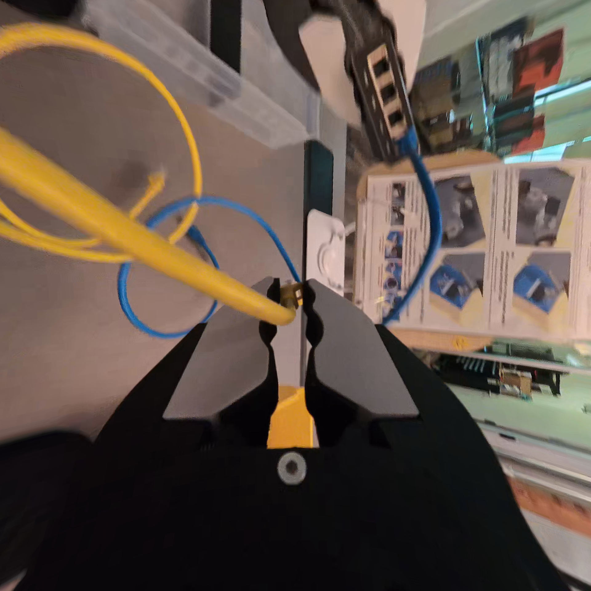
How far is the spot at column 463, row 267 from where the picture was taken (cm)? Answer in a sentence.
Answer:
Relative to the camera, the spot at column 463, row 267 sits at a depth of 42.1 cm.
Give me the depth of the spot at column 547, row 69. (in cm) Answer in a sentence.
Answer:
The distance from the camera to the spot at column 547, row 69 is 265.8 cm.
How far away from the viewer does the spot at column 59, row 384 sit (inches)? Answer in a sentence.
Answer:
Along the camera's viewing axis, the spot at column 59, row 384 is 10.2 in out.
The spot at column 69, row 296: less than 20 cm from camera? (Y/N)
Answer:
N.
